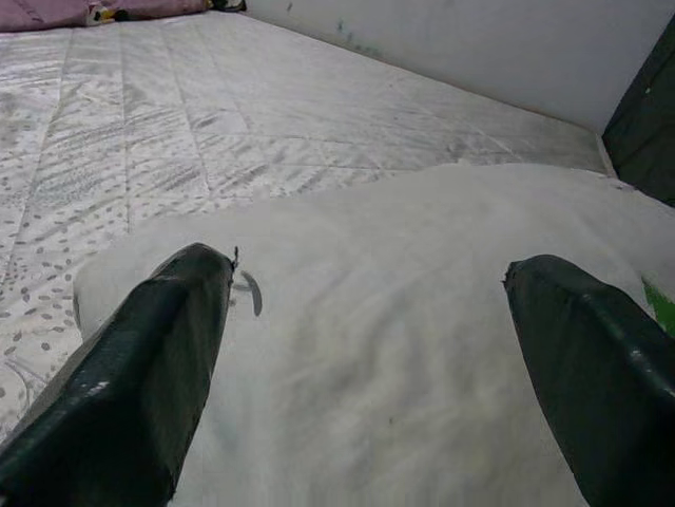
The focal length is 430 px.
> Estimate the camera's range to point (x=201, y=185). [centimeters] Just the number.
56.1
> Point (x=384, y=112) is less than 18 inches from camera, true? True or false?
false
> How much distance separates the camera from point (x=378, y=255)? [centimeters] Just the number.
25.0
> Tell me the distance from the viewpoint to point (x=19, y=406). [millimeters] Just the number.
293
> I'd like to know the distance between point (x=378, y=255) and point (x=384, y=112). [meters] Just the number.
0.776
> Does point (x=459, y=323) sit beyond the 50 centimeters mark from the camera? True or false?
false
